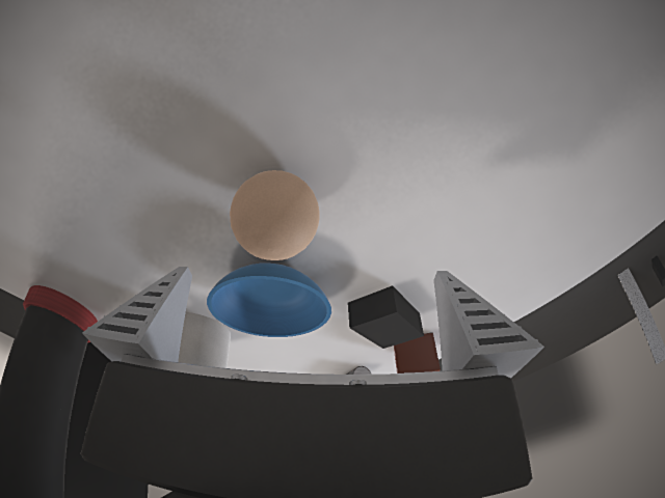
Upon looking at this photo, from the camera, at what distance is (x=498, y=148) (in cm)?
13.5

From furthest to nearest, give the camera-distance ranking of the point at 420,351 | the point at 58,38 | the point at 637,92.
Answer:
the point at 420,351 → the point at 637,92 → the point at 58,38

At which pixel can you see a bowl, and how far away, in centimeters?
(269,301), 22.6 centimeters

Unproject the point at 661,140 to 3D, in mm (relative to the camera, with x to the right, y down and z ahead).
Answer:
(212, -70, 117)

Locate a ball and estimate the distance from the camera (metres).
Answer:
[274, 215], 0.119 metres

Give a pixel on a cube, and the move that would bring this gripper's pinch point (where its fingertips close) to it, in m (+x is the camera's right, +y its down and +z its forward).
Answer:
(417, 355), offset (0.089, 0.090, 0.155)

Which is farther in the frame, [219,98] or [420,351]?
[420,351]

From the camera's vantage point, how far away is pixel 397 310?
21.1 cm

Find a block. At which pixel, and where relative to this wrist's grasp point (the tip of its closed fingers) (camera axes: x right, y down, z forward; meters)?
(384, 317), offset (0.045, 0.038, 0.090)

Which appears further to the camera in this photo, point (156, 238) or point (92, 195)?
point (156, 238)

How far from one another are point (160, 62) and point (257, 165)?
2.54 inches

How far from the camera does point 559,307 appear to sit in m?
2.065

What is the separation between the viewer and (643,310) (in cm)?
149.3

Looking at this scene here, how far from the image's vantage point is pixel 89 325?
24.8cm

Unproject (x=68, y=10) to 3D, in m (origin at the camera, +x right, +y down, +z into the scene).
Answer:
(-0.105, -0.095, 0.069)

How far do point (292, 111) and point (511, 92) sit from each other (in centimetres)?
9.6

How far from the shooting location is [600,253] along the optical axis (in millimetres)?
208

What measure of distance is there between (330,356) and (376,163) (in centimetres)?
24.2

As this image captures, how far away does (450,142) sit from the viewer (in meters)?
0.134

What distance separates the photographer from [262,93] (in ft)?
0.374

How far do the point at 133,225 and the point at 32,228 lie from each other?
99mm
